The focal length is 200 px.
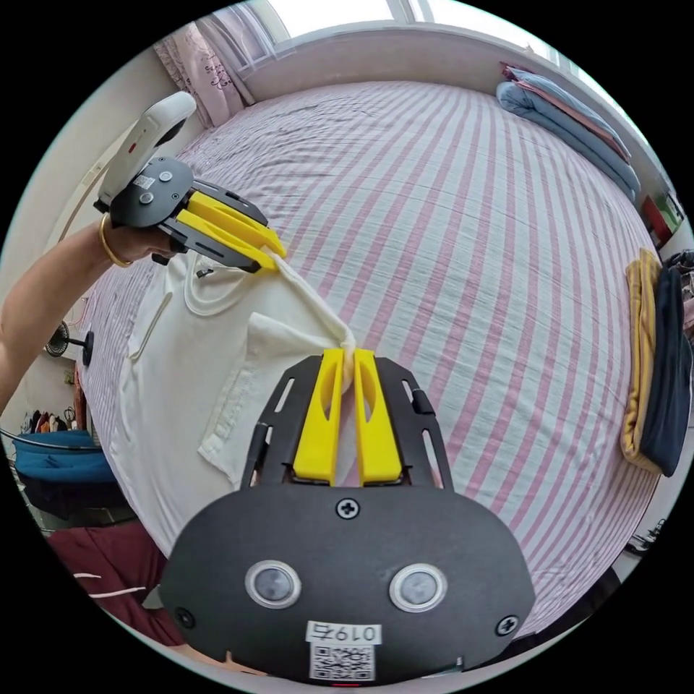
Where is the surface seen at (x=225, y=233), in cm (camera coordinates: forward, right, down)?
(16.0, -12.4, -11.8)

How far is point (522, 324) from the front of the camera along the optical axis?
0.157 metres

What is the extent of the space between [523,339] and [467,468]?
135mm

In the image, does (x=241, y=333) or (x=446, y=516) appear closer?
(x=446, y=516)

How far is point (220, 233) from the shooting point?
0.515ft

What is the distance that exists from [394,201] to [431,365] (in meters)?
0.208

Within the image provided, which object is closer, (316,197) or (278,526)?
(278,526)

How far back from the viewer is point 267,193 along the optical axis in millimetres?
275

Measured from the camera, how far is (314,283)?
215 mm

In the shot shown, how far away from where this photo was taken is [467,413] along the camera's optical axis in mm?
157

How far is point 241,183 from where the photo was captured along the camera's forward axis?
1.042 feet

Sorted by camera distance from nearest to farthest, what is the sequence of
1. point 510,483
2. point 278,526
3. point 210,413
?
1. point 278,526
2. point 510,483
3. point 210,413

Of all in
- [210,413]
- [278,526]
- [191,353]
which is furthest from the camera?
[191,353]

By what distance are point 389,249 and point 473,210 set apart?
13.3 centimetres

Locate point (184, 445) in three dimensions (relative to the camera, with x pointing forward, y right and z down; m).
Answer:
(0.213, -0.236, 0.135)

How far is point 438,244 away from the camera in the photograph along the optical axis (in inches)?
7.51

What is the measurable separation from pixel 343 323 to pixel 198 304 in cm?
23.4

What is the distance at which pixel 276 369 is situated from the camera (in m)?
0.199

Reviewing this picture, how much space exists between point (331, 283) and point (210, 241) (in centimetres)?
13.4

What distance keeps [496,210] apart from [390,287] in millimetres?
193

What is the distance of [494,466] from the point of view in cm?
13.8

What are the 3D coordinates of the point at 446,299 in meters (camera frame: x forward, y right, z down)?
(0.180, 0.095, -0.050)

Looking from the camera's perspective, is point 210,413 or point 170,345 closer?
point 210,413
